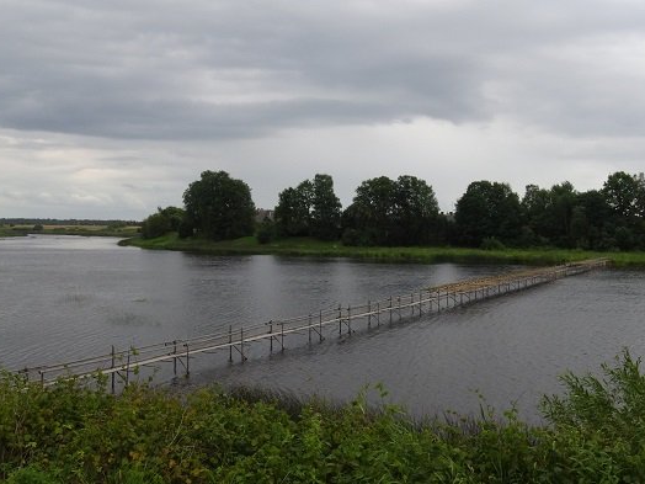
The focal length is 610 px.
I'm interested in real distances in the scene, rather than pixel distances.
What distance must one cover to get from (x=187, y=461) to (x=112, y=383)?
16.1 meters

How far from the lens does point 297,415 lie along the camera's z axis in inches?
806

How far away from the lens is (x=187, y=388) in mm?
27263

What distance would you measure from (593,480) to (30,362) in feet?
94.7

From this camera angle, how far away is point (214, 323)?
144 feet

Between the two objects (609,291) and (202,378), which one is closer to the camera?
(202,378)

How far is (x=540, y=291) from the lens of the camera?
63.7 metres

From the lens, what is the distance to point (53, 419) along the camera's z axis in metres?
14.0

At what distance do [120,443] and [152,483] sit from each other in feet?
4.46

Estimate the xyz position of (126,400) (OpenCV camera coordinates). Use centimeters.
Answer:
(-444, 361, 1421)

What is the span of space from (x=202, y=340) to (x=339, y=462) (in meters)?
22.8

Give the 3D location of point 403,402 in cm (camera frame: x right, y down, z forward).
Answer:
(325, 645, 2457)

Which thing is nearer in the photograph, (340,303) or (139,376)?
(139,376)

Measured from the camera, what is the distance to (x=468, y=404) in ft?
80.5

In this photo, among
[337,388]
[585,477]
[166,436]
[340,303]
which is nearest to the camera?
[585,477]

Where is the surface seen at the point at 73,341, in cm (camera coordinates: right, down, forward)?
(-1462, 588, 3704)

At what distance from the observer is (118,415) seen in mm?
12943

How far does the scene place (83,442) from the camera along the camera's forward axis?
41.3ft

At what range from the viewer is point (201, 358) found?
32.9 metres

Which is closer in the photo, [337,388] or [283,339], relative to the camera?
[337,388]

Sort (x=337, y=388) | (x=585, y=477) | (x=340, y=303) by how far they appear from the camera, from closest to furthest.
1. (x=585, y=477)
2. (x=337, y=388)
3. (x=340, y=303)

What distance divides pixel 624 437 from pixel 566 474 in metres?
3.63

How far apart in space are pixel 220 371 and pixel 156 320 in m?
16.1
